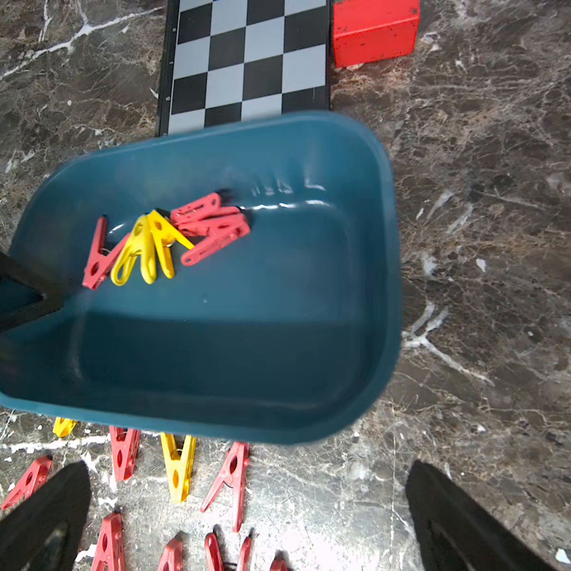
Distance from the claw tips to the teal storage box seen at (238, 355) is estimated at 14.1 cm.
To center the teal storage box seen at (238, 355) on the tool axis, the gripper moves 0.7 cm left and 5.6 cm down.
